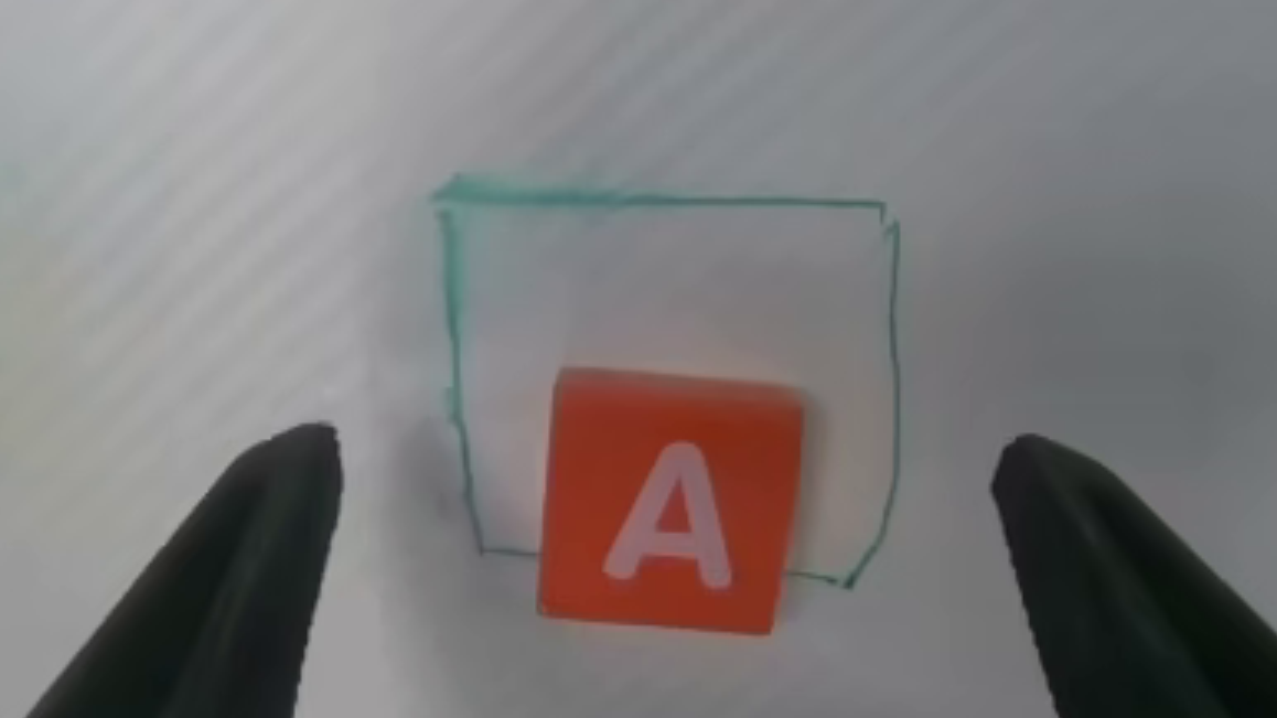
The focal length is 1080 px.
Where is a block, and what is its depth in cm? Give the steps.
Location: (673, 461)
Endpoints: (548, 490), (792, 512)
Span in the image = sqrt((792 - 548)**2 + (512 - 490)**2) = 245 px
Actual span ~ 3.0 cm
Depth = focal length * actual span / span in the image = 1080 * 3.0 / 245 = 13.2 cm
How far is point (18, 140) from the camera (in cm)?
13.4
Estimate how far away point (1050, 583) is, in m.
0.11
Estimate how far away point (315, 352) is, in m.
0.14
